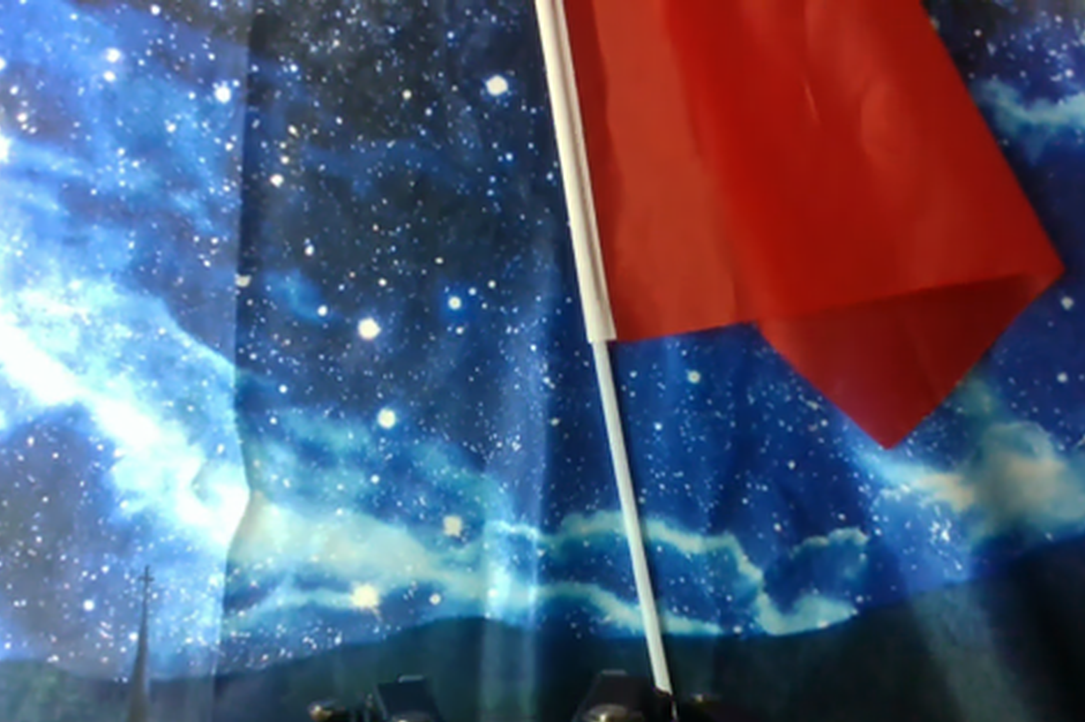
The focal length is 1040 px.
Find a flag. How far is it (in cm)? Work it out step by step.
Position in the image: (816, 215)
Endpoints: (599, 222), (1037, 222)
Apparent span = 1037 - 599 = 438 px
Physical span: about 16.7 cm
Distance = focal length * physical span / apparent span = 1040 * 16.7 / 438 = 39.7 cm
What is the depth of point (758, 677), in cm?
41.6
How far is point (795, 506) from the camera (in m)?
0.414
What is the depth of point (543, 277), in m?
0.423
